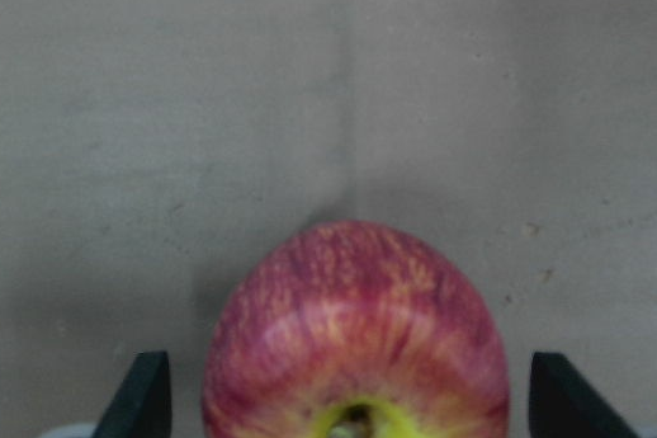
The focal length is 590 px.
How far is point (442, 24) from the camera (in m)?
0.16
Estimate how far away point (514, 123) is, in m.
0.16
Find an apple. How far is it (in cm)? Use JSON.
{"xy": [357, 367], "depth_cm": 10.7}
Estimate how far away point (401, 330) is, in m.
0.11
